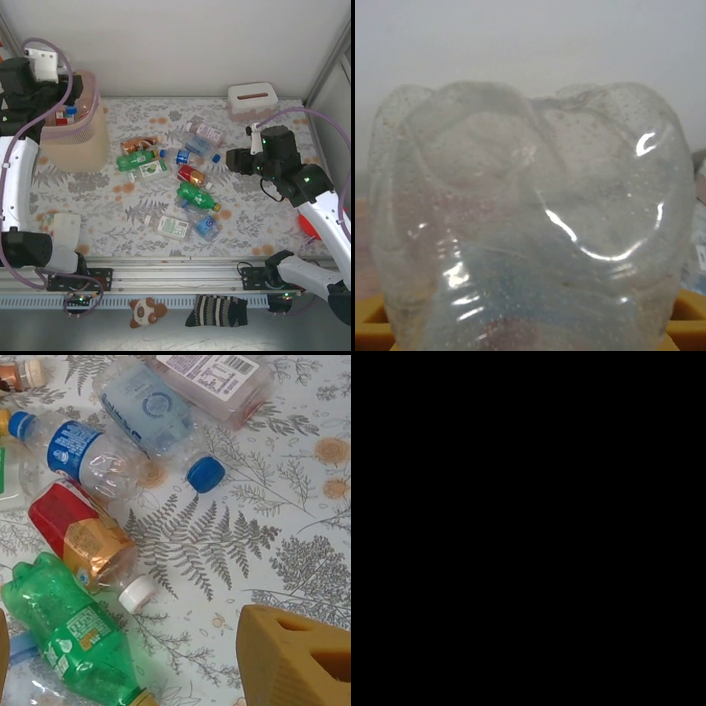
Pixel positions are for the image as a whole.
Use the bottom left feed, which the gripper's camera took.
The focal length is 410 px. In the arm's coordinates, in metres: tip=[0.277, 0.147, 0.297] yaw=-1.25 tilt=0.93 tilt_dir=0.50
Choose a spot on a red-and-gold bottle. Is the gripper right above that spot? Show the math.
Red-and-gold bottle: at (82, 536)
Spot straight below the gripper: (199, 662)
Offset right in the image ≈ -0.085 m
Offset up in the image ≈ 0.097 m
Image right, in the arm's axes = (cos(yaw), sin(yaw)) = (cos(-1.25), sin(-1.25)) = (0.315, -0.949)
Image up, in the arm's axes = (-sin(yaw), cos(yaw)) = (0.949, 0.315)
Move = offset right × image right + offset up × image up = -0.085 × (0.315, -0.949) + 0.097 × (0.949, 0.315) = (0.065, 0.111) m
Goal = tip + move = (0.277, 0.147) + (0.065, 0.111) = (0.342, 0.258) m
Distance to move = √(0.065² + 0.111²) = 0.129 m
Lined up (within 0.02 m)? 0.129 ≥ 0.02, so no
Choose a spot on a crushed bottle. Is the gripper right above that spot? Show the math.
Crushed bottle: at (151, 416)
Spot straight below the gripper: (199, 662)
Offset right in the image ≈ -0.023 m
Offset up in the image ≈ 0.208 m
Image right, in the arm's axes = (cos(yaw), sin(yaw)) = (cos(-1.25), sin(-1.25)) = (0.315, -0.949)
Image up, in the arm's axes = (-sin(yaw), cos(yaw)) = (0.949, 0.315)
Move = offset right × image right + offset up × image up = -0.023 × (0.315, -0.949) + 0.208 × (0.949, 0.315) = (0.190, 0.087) m
Goal = tip + move = (0.277, 0.147) + (0.190, 0.087) = (0.467, 0.234) m
Distance to move = √(0.190² + 0.087²) = 0.209 m
Lined up (within 0.02 m)? 0.209 ≥ 0.02, so no
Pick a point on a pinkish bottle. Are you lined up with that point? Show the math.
Pinkish bottle: at (203, 363)
Spot straight below the gripper: (199, 662)
Offset right in the image ≈ 0.029 m
Offset up in the image ≈ 0.272 m
Image right, in the arm's axes = (cos(yaw), sin(yaw)) = (cos(-1.25), sin(-1.25)) = (0.315, -0.949)
Image up, in the arm's axes = (-sin(yaw), cos(yaw)) = (0.949, 0.315)
Move = offset right × image right + offset up × image up = 0.029 × (0.315, -0.949) + 0.272 × (0.949, 0.315) = (0.267, 0.058) m
Goal = tip + move = (0.277, 0.147) + (0.267, 0.058) = (0.544, 0.205) m
Distance to move = √(0.267² + 0.058²) = 0.273 m
Lined up (within 0.02 m)? 0.273 ≥ 0.02, so no
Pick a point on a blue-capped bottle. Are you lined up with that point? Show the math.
Blue-capped bottle: at (82, 452)
Spot straight below the gripper: (199, 662)
Offset right in the image ≈ -0.088 m
Offset up in the image ≈ 0.177 m
Image right, in the arm's axes = (cos(yaw), sin(yaw)) = (cos(-1.25), sin(-1.25)) = (0.315, -0.949)
Image up, in the arm's axes = (-sin(yaw), cos(yaw)) = (0.949, 0.315)
Move = offset right × image right + offset up × image up = -0.088 × (0.315, -0.949) + 0.177 × (0.949, 0.315) = (0.140, 0.139) m
Goal = tip + move = (0.277, 0.147) + (0.140, 0.139) = (0.417, 0.286) m
Distance to move = √(0.140² + 0.139²) = 0.197 m
Lined up (within 0.02 m)? 0.197 ≥ 0.02, so no
